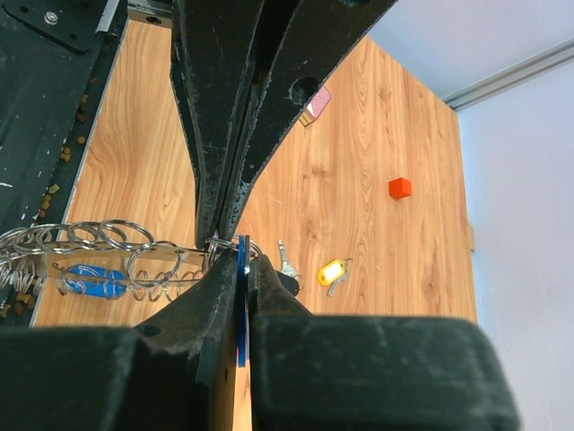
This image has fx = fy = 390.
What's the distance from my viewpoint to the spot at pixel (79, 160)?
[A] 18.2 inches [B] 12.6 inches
B
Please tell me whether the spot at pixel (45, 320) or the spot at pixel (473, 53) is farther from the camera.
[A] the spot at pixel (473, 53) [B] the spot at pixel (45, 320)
A
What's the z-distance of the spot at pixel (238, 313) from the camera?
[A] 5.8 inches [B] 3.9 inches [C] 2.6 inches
B
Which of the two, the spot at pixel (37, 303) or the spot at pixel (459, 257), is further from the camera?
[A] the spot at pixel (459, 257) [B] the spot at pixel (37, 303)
A
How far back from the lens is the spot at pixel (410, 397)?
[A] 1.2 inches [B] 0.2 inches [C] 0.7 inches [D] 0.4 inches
A
